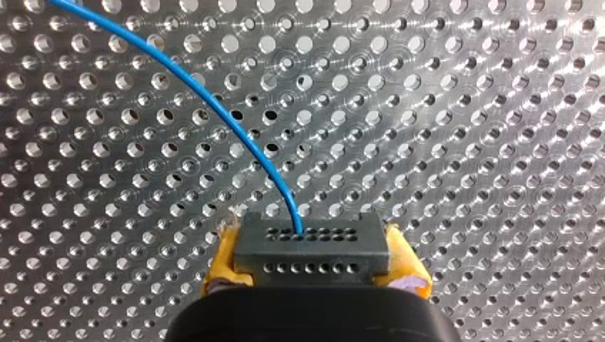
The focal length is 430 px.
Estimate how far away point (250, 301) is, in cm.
8.1
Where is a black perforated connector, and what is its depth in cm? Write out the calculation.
Pixel: (337, 254)
Endpoints: (236, 248), (387, 248)
Size in pixels = 387 − 236 = 151 px
Real size ≈ 3.9 cm
Depth = focal length × real size ÷ size in pixels = 430 × 3.9 ÷ 151 = 11.1 cm
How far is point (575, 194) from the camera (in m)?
0.268
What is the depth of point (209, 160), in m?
0.258
